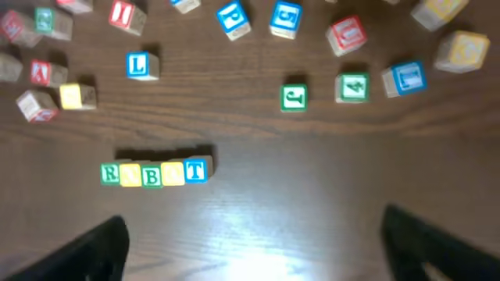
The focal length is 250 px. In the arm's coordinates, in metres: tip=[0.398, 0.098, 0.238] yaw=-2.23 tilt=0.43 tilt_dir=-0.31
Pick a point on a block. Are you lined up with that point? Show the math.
Block: at (233, 19)
Going straight down, the gripper lands at: (277, 161)
Offset right in the picture ≈ -0.052 m
Offset up in the picture ≈ 0.171 m
Picture right, in the arm's axes = (cos(yaw), sin(yaw)) = (cos(-2.23), sin(-2.23)) = (-0.612, -0.790)
Picture up, in the arm's axes = (-sin(yaw), cos(yaw)) = (0.790, -0.612)
Move = offset right · picture right + offset up · picture up = -0.052 · (-0.612, -0.790) + 0.171 · (0.790, -0.612) = (0.167, -0.064) m
New position = tip + move = (0.398, 0.098) + (0.167, -0.064) = (0.565, 0.034) m
Length of the move = √(0.167² + (-0.064)²) = 0.179 m
Lined up (within 0.02 m)? 0.179 ≥ 0.02, so no
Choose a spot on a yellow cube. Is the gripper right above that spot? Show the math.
Yellow cube: at (79, 100)
Going straight down, the gripper lands at: (277, 161)
Offset right in the picture ≈ -0.265 m
Offset up in the picture ≈ 0.079 m
Picture right, in the arm's axes = (cos(yaw), sin(yaw)) = (cos(-2.23), sin(-2.23)) = (-0.612, -0.790)
Picture up, in the arm's axes = (-sin(yaw), cos(yaw)) = (0.790, -0.612)
Move = offset right · picture right + offset up · picture up = -0.265 · (-0.612, -0.790) + 0.079 · (0.790, -0.612) = (0.225, 0.161) m
New position = tip + move = (0.398, 0.098) + (0.225, 0.161) = (0.623, 0.259) m
Length of the move = √(0.225² + 0.161²) = 0.277 m
Lined up (within 0.02 m)? 0.277 ≥ 0.02, so no
